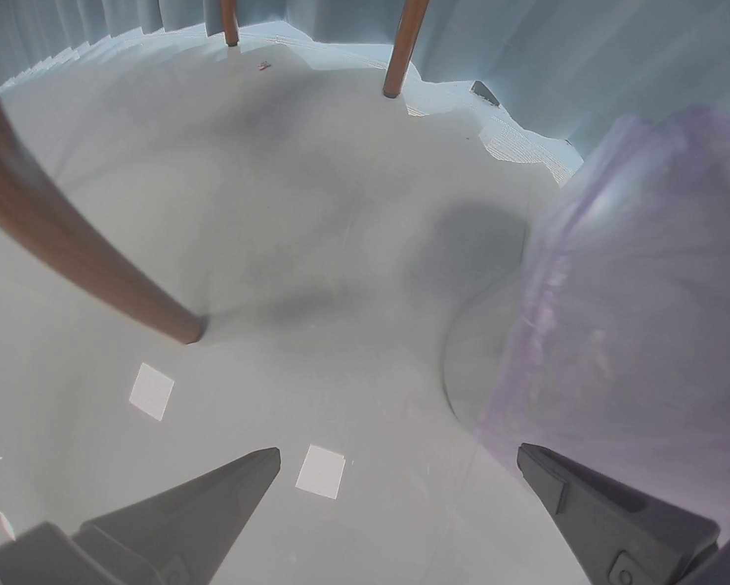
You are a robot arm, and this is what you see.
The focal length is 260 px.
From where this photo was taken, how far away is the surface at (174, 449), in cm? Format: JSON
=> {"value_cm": 17.4}
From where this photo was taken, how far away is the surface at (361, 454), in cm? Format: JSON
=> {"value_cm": 19.9}
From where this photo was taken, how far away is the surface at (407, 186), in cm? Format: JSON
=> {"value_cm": 29.6}
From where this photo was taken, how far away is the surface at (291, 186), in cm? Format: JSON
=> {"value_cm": 27.0}
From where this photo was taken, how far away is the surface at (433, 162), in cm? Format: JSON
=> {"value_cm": 31.8}
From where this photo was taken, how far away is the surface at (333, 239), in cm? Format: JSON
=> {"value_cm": 25.8}
